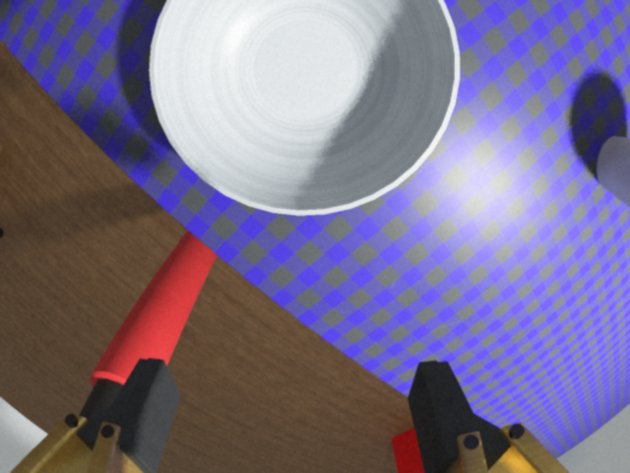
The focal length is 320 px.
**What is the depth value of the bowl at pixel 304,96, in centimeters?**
20 cm

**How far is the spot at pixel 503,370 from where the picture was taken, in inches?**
14 in

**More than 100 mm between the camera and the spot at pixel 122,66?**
Yes

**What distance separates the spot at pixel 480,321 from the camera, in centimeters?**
30 cm

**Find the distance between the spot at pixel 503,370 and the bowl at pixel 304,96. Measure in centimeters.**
40 cm

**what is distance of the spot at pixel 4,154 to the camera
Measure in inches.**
42 in

